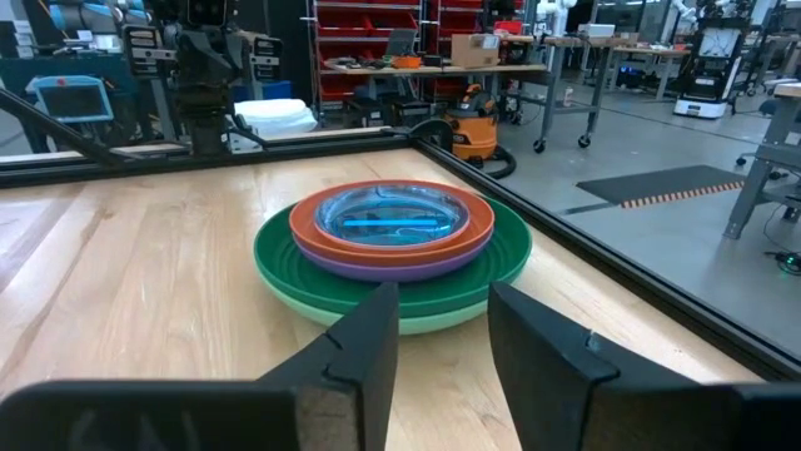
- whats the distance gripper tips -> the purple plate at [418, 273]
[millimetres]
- The gap between the jaw tips and the purple plate at [418, 273] is about 227 mm.
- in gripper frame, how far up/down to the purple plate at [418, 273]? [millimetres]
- For the arm to point straight at the purple plate at [418, 273], its up/down shift in gripper coordinates is 98 mm down.
